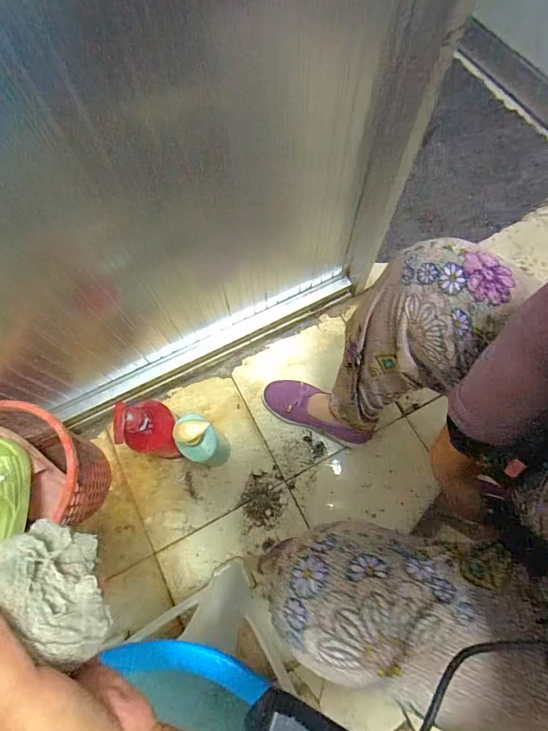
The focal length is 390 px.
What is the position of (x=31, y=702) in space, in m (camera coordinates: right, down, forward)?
(-0.112, 0.156, 0.178)

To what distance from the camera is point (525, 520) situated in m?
0.394

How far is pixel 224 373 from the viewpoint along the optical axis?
2.938 ft

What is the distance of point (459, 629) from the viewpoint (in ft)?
1.029

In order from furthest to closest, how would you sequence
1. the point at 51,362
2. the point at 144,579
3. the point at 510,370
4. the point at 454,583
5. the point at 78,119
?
the point at 144,579 > the point at 51,362 > the point at 78,119 > the point at 510,370 > the point at 454,583

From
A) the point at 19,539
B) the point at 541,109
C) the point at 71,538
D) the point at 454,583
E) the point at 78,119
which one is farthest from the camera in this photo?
the point at 541,109

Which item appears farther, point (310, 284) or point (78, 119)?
point (310, 284)

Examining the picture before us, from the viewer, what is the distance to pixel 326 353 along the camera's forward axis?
2.933 ft

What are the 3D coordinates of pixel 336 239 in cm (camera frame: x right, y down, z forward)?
(13.4, -26.8, 82.1)

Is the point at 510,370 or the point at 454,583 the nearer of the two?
the point at 454,583

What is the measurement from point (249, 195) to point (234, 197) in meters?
0.029

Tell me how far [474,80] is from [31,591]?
134.5 centimetres

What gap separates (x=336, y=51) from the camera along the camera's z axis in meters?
0.487

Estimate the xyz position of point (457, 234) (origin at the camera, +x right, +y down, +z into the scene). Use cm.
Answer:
(47.1, -33.8, 99.0)

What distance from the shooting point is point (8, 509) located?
58.1 centimetres

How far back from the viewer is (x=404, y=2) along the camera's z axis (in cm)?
44.2

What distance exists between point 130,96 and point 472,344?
1.758 ft

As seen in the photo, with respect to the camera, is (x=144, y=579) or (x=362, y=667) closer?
(x=362, y=667)

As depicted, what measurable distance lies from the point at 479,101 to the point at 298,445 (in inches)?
40.80

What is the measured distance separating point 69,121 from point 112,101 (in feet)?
0.218

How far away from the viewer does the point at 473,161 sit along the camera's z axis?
1037 mm

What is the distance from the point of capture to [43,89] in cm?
46.6

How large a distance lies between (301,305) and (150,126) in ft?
1.469
